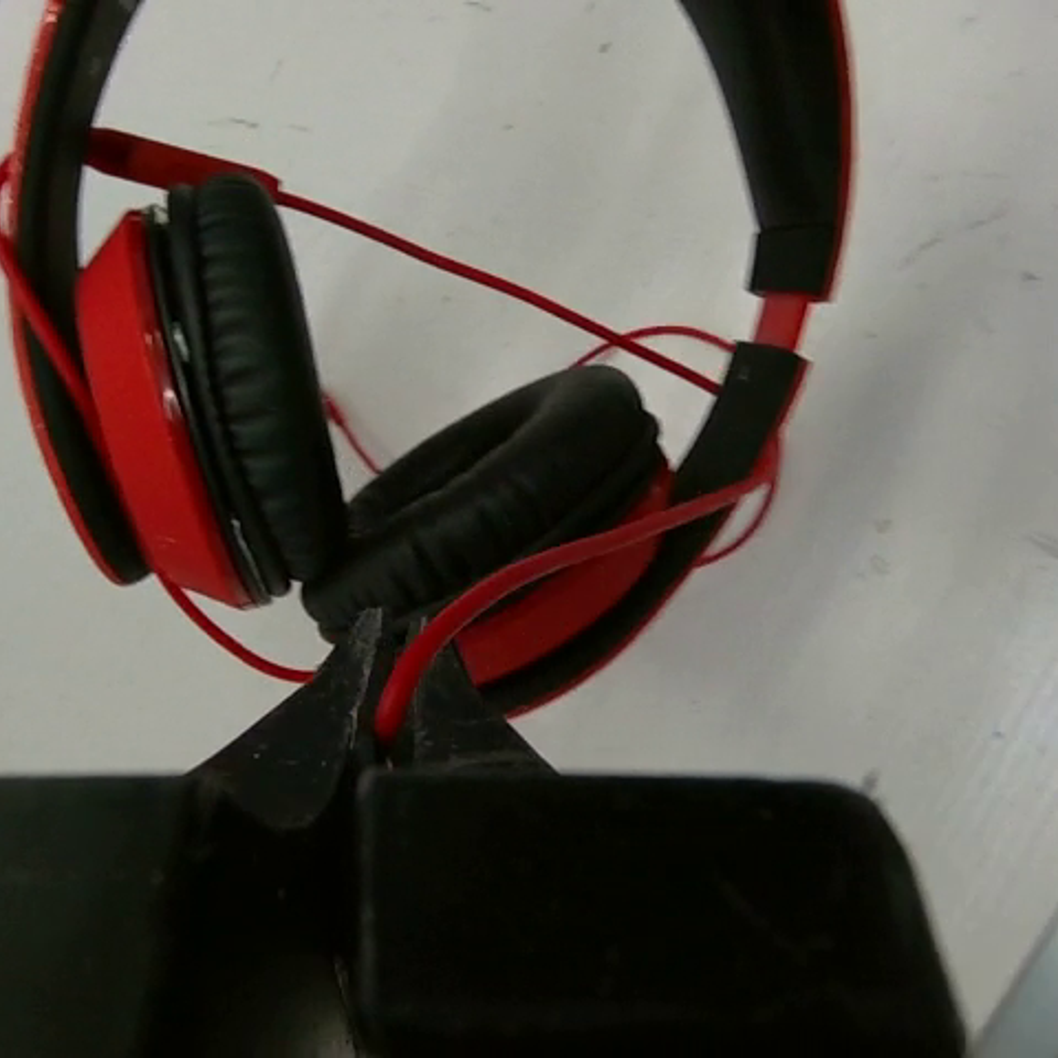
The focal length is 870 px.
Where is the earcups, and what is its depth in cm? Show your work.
Pixel: (510, 497)
Endpoints: (337, 562), (651, 417)
Span in the image = √((651 − 337)² + (562 − 417)²) = 346 px
Actual span ≈ 7.5 cm
Distance = focal length × actual span / span in the image = 870 × 7.5 / 346 = 18.9 cm
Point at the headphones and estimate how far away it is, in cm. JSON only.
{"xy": [166, 417], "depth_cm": 15.9}
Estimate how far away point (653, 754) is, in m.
0.34
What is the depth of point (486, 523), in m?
0.17
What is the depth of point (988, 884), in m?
0.29
